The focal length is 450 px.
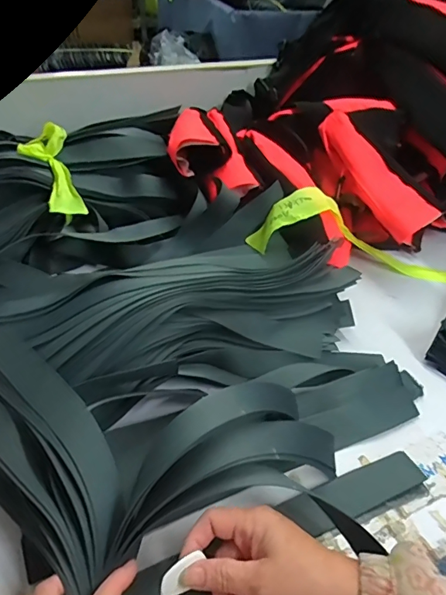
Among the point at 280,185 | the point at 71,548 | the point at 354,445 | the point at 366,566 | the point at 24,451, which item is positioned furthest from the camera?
the point at 280,185

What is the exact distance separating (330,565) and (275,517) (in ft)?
0.160

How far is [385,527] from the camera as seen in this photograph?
448mm

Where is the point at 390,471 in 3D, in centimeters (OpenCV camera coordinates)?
(18.1, 18.8, 48.6)

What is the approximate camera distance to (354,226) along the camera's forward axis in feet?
2.528

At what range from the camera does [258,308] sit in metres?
0.561

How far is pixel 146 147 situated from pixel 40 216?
210 mm

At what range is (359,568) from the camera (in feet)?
1.045

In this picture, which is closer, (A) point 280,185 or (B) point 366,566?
(B) point 366,566

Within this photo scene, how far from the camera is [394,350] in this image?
2.000ft

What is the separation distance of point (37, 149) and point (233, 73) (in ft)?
1.362

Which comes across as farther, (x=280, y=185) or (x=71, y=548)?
(x=280, y=185)

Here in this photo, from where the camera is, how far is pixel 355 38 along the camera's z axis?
0.769 metres

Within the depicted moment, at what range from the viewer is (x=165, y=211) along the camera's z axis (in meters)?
0.733

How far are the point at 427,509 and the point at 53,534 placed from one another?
0.363 metres

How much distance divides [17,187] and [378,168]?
1.740 ft

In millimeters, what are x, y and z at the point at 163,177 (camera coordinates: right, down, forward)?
(-96, -194, 728)

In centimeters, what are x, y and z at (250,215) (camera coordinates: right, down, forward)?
(4.2, -12.3, 67.6)

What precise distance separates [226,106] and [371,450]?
66.9 centimetres

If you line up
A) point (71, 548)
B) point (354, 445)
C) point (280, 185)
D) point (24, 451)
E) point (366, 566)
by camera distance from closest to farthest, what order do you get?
point (366, 566) < point (71, 548) < point (24, 451) < point (354, 445) < point (280, 185)

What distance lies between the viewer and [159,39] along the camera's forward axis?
75.35 inches

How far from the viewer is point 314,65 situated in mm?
806

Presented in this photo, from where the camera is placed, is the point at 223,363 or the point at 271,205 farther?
the point at 271,205
